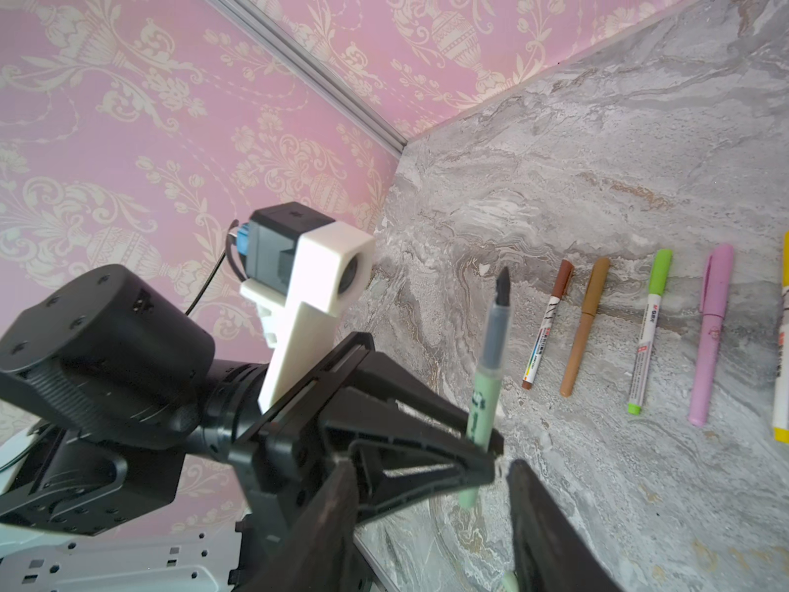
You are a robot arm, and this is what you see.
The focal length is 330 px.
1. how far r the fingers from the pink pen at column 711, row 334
The pink pen at column 711, row 334 sits 27.3 cm from the gripper's fingertips.
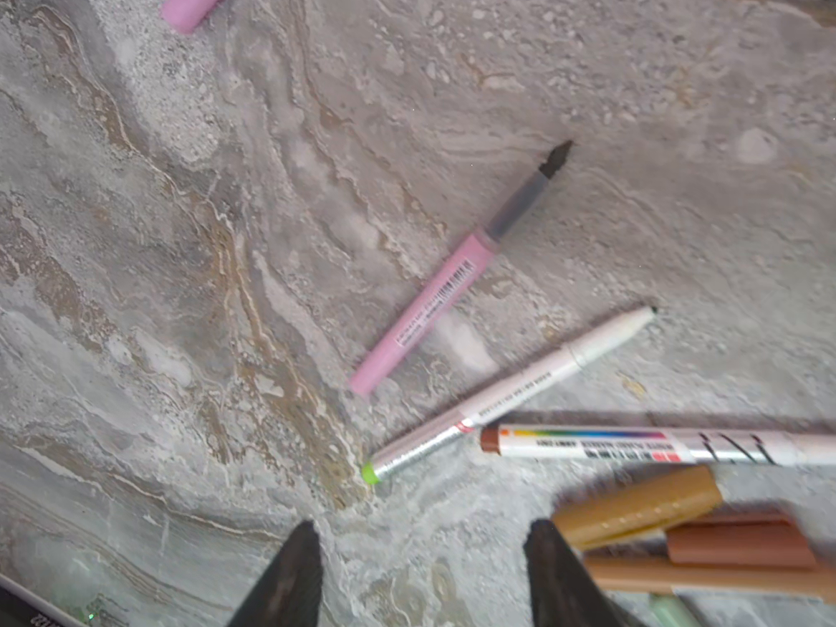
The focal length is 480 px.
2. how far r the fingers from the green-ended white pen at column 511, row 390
The green-ended white pen at column 511, row 390 sits 8.9 cm from the gripper's fingertips.
